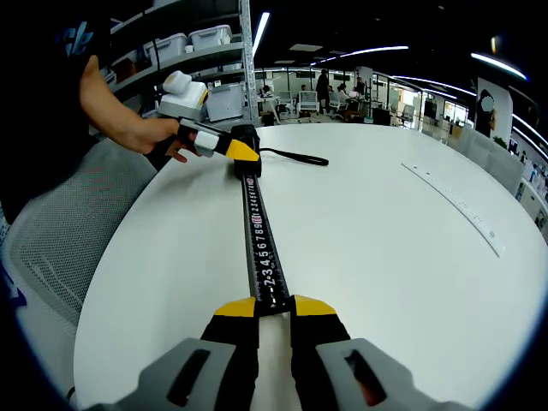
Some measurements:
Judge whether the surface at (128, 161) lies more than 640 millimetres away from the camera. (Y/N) N
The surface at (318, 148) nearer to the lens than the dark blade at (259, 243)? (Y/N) N
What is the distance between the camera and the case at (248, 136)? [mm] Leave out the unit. 266
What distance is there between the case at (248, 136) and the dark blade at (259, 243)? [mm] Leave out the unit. 183
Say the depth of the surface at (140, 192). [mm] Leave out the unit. 340
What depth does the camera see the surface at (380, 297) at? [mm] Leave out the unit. 121
